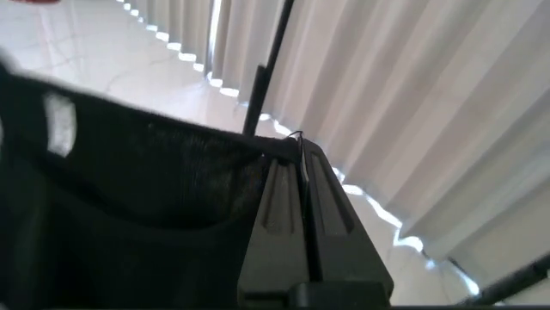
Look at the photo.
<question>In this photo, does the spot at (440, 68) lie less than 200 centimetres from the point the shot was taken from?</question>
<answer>yes</answer>
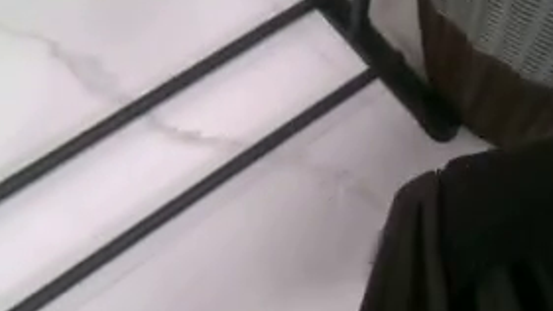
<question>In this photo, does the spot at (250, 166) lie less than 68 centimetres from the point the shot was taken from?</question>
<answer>no</answer>
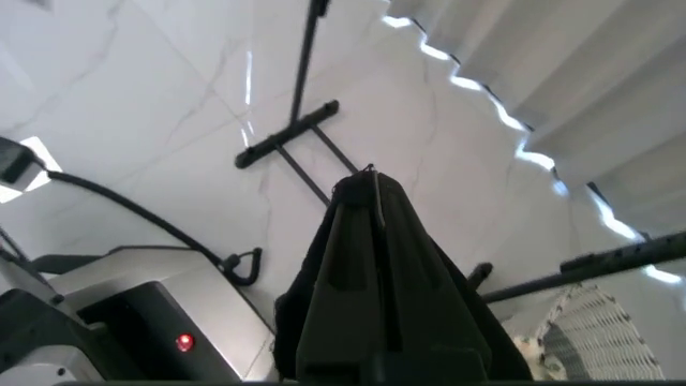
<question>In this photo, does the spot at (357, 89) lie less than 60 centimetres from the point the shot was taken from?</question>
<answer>no</answer>
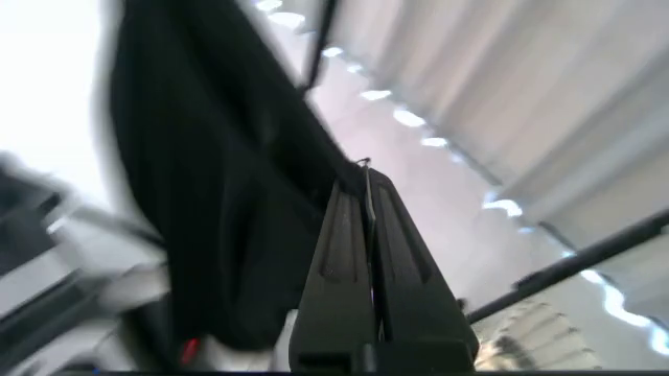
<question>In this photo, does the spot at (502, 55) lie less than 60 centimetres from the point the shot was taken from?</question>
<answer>no</answer>
